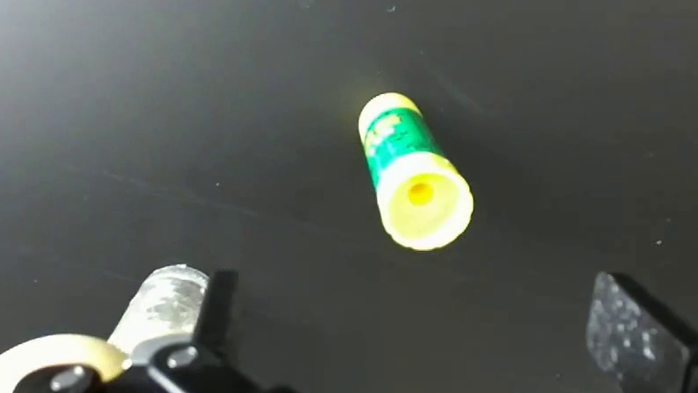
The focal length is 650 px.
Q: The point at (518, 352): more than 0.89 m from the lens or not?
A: No.
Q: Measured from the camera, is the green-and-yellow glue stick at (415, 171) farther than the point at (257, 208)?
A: No.
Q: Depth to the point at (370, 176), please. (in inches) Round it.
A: Approx. 13 in.
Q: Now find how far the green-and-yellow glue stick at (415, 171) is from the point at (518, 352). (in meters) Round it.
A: Approx. 0.20 m.
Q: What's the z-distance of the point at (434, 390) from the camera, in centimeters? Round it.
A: Approx. 39 cm.
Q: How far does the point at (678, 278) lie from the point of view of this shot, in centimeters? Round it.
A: Approx. 37 cm.
